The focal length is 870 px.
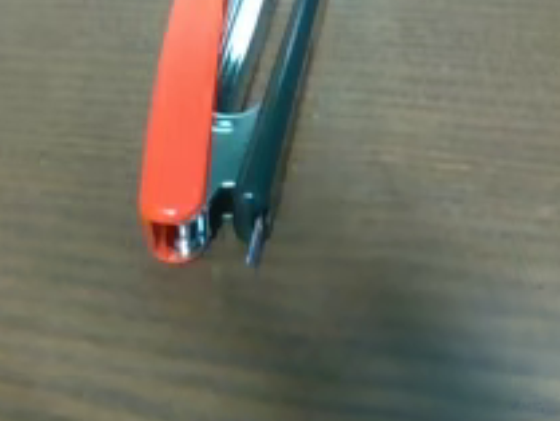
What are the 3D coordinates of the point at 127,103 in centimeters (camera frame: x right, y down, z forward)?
(-4.3, -2.9, 23.9)

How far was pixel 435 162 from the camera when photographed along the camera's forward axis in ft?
0.746

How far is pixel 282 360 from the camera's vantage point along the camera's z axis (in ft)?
0.647

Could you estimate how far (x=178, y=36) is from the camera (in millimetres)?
219

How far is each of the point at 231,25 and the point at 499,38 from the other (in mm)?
76

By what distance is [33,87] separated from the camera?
242mm

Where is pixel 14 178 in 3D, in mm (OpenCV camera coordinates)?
(-71, -9, 225)

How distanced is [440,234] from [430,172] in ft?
0.060

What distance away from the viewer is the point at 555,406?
192 mm

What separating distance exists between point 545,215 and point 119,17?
0.430 feet

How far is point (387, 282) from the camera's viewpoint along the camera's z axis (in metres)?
0.208

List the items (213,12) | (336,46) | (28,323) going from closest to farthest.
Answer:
(28,323) → (213,12) → (336,46)

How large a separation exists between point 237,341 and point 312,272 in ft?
0.083

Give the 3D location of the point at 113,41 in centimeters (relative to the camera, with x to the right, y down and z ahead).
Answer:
(-4.9, -4.9, 25.1)

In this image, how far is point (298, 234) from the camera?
21.6cm

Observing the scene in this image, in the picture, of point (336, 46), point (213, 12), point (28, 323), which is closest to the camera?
point (28, 323)

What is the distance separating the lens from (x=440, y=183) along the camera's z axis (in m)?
0.224

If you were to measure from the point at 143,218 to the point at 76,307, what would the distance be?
0.027 metres

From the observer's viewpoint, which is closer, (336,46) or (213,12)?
(213,12)

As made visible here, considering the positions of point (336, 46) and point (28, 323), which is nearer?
point (28, 323)

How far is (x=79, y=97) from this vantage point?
240 mm

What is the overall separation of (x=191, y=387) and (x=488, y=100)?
0.361 ft
